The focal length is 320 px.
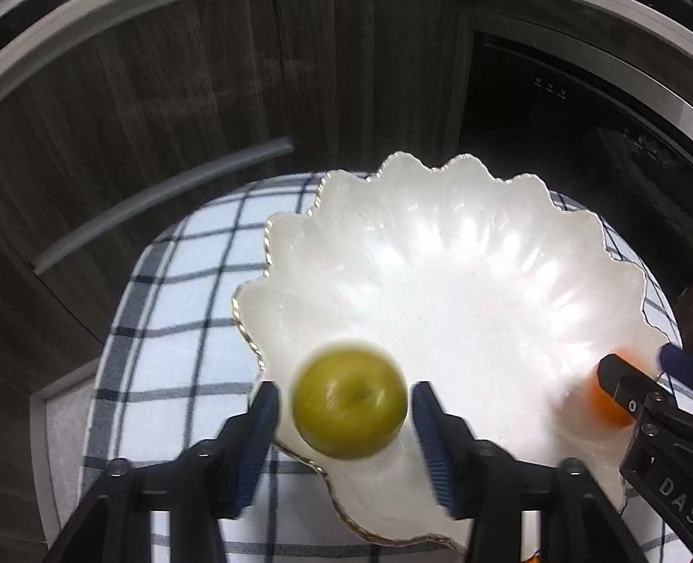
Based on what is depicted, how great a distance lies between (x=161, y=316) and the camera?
225 millimetres

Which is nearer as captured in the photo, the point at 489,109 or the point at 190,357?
the point at 190,357

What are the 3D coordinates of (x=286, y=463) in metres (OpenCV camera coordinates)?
(-0.036, 0.106, 0.160)

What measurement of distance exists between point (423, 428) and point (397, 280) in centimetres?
15.7

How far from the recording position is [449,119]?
2.167ft

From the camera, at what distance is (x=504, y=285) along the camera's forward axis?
23.6 centimetres

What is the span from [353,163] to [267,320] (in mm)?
566

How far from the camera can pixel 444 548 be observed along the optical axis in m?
0.124

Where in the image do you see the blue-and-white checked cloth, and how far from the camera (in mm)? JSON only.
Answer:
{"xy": [180, 329], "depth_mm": 218}

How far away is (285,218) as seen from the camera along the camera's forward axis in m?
0.199

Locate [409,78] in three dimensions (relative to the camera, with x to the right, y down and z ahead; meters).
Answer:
(0.129, -0.425, 0.547)

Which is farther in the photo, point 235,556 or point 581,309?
point 581,309

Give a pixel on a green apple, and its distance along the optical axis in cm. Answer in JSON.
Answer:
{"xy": [350, 404], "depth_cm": 9.3}

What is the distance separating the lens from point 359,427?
9.1 cm

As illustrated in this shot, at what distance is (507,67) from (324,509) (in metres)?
0.708

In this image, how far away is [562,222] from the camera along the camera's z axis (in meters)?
0.218

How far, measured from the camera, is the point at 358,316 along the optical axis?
22.0cm

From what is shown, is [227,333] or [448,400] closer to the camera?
[448,400]

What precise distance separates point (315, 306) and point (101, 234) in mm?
512
